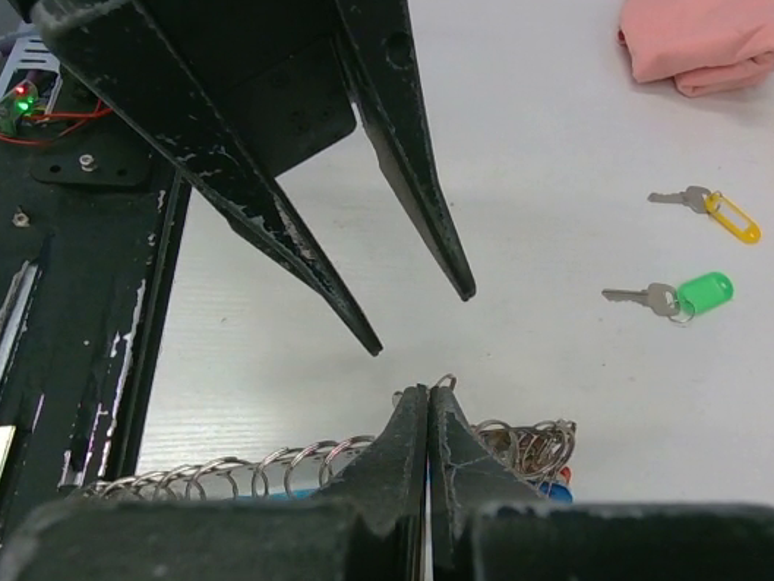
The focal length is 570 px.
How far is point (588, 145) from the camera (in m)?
0.44
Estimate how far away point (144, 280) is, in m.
0.34
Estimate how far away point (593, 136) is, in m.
0.45
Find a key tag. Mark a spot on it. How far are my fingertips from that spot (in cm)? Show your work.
Where the fingertips would meet: at (430, 397), depth ≈ 14.9 cm
Key tag: at (724, 212), depth ≈ 42.6 cm
Forward = object depth - fingertip depth = 42.6 - 14.9 = 27.7 cm
Right of the fingertips ≈ 21.8 cm
Down from the fingertips ≈ -10.7 cm
Straight-line distance = sqrt(forward^2 + right^2 + down^2) = sqrt(27.7^2 + 21.8^2 + (-10.7)^2) = 36.8 cm
